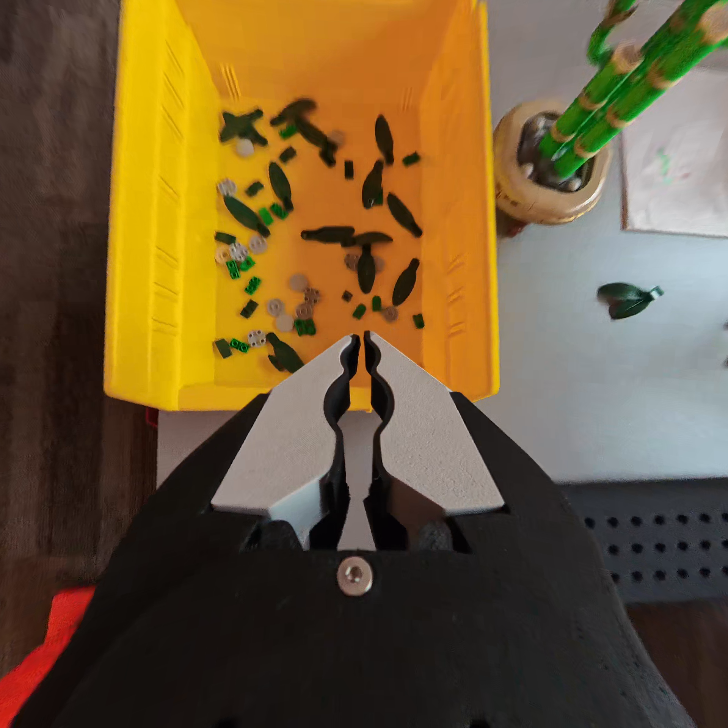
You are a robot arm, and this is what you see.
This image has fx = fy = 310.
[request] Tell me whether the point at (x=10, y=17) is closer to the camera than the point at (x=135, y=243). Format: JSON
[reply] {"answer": false}
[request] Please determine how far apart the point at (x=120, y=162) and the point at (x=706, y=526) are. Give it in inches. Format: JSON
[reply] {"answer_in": 20.1}
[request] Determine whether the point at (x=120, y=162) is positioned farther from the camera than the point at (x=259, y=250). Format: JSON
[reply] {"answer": false}
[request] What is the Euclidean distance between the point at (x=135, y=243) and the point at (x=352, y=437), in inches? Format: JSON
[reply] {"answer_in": 8.0}
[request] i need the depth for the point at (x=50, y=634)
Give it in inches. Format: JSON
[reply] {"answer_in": 32.6}
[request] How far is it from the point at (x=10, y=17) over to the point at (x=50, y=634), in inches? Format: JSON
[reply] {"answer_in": 72.8}
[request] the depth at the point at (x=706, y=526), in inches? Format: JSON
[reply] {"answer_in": 10.5}
